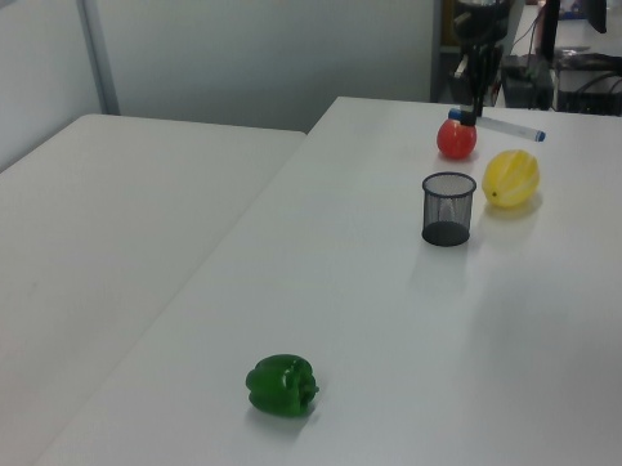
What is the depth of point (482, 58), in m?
1.065
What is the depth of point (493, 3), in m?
1.013
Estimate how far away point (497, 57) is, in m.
1.120
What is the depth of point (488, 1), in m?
0.997
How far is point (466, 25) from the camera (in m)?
1.031
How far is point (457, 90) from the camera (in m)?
1.073
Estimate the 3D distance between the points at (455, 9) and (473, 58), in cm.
6.7
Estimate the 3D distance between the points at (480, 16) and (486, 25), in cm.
1.4
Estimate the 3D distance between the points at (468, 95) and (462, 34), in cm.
8.2
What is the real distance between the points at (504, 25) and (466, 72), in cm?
7.7
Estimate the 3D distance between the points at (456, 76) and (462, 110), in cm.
7.8
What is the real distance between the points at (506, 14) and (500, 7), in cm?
1.3
